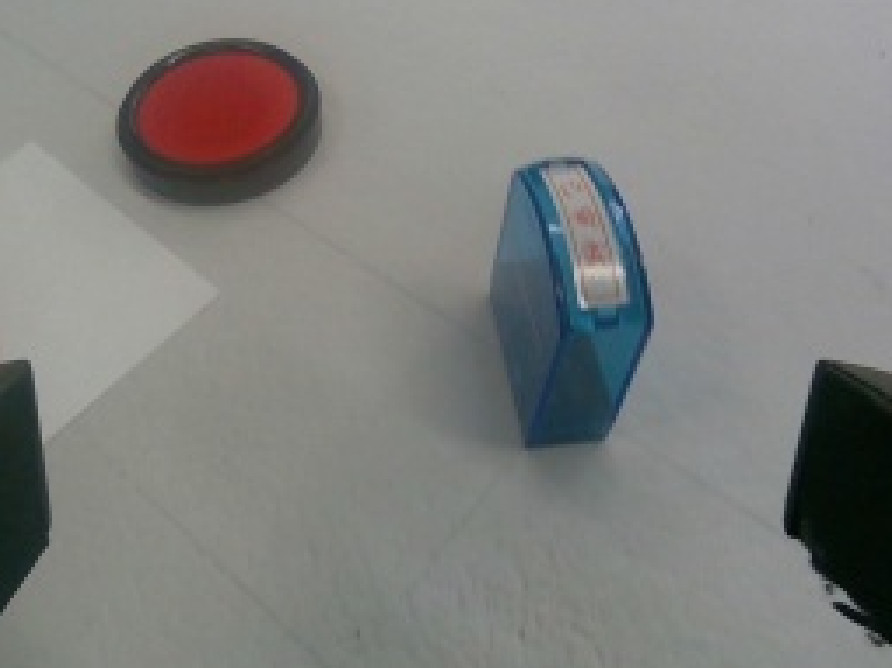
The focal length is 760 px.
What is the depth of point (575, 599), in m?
0.17
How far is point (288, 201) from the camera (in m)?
0.25
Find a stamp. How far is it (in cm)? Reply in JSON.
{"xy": [568, 299], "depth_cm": 15.3}
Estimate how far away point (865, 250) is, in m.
0.22
